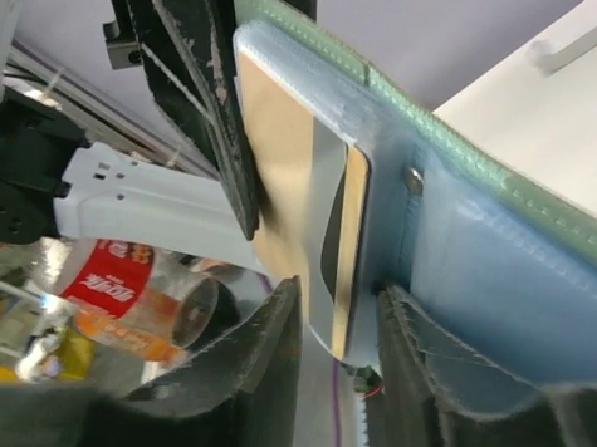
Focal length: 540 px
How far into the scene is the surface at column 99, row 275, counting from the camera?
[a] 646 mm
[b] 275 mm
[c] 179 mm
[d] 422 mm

[a]

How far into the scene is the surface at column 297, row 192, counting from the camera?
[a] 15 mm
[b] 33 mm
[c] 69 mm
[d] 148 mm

[d]

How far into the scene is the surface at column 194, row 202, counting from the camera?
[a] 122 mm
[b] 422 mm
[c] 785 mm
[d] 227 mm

[b]

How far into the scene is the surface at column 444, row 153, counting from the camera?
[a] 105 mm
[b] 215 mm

[a]

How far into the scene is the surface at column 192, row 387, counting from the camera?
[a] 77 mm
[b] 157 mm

[a]

